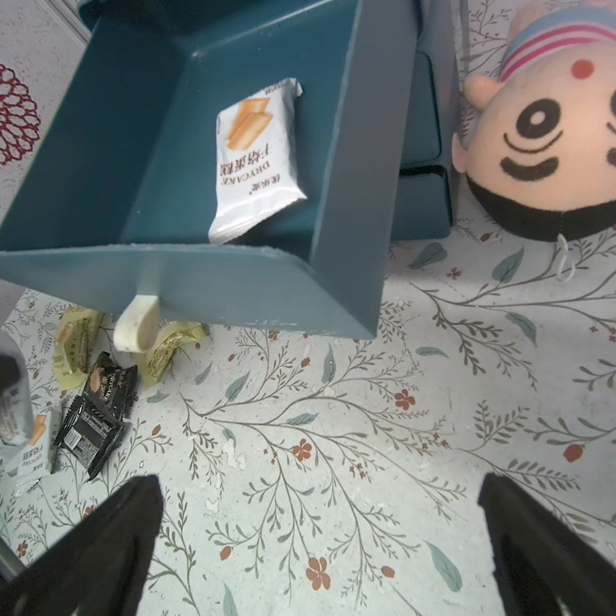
the white packet at (253, 131) left or right of hand:
left
the black packet at (110, 386) sideways correction:
left by 22.9 centimetres
the white packet at (253, 131) approach depth from the fingertips:
13.1 centimetres
wrist image vertical delta from the gripper's centerline to the white packet at (253, 131):
up by 8.2 centimetres
axial distance tip to the black packet at (110, 386):
23.1 centimetres
